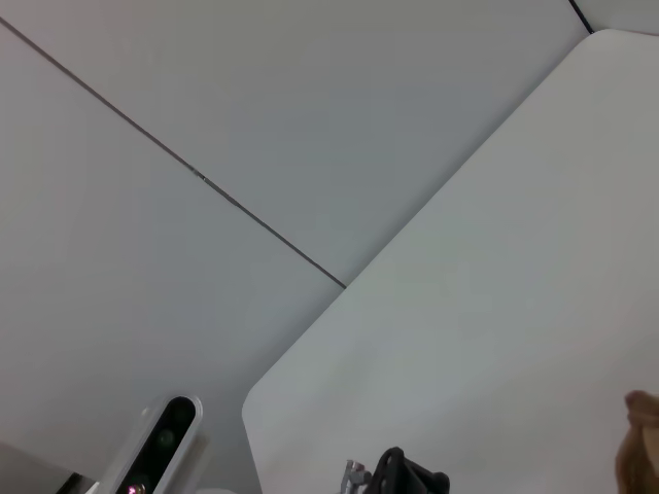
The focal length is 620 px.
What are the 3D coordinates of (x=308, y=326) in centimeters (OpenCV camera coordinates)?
(-3.4, 9.5, 76.2)

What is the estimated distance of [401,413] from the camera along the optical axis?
55.5cm

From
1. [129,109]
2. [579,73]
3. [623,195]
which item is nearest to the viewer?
[623,195]

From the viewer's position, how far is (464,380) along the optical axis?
526 millimetres

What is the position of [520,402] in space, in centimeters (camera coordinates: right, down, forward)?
(14.0, 11.7, 47.7)

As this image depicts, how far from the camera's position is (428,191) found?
2.386 feet

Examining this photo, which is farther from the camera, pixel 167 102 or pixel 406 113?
pixel 406 113

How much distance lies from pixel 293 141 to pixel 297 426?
296 millimetres

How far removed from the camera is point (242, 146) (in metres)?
0.635

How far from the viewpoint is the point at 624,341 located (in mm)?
445

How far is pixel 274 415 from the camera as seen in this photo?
0.687 metres

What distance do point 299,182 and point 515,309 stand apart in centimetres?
26.8

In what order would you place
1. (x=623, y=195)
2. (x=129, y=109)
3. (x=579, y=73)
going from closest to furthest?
1. (x=623, y=195)
2. (x=129, y=109)
3. (x=579, y=73)

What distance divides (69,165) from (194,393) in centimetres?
31.1

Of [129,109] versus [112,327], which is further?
[112,327]

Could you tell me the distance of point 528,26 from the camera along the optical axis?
2.200ft

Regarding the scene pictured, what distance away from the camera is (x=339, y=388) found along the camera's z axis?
0.635m

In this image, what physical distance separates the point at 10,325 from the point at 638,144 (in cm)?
62.8

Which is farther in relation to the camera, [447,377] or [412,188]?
[412,188]

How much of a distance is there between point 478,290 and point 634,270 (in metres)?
0.140

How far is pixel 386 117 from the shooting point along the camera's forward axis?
0.669 metres

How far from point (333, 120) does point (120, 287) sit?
0.285 m

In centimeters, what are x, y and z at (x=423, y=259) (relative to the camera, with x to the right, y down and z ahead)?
(9.3, 1.2, 66.1)
